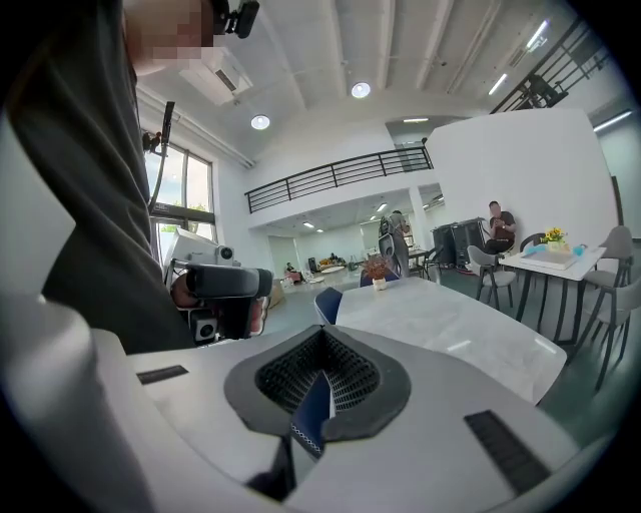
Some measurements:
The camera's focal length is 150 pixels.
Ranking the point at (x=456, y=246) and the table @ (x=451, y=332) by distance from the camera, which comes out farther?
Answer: the point at (x=456, y=246)
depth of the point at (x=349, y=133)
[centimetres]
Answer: 400.3 centimetres
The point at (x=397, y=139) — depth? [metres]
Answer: 4.986 metres
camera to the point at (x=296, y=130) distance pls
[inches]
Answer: 167.3 inches
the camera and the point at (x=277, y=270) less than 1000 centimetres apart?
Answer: yep
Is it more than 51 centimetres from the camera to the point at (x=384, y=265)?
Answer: yep
